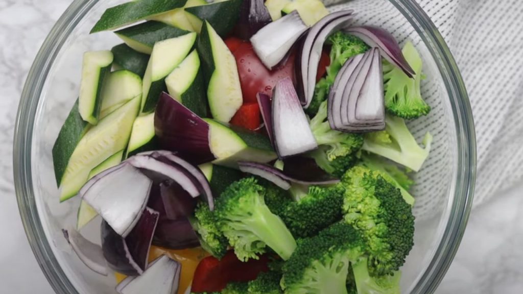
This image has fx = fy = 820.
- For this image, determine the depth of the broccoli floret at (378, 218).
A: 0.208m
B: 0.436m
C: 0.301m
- B
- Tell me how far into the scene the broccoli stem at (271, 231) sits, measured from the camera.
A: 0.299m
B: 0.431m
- B
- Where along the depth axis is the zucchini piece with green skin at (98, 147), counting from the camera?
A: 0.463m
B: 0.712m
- A
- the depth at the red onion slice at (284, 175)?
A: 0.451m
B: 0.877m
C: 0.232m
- A
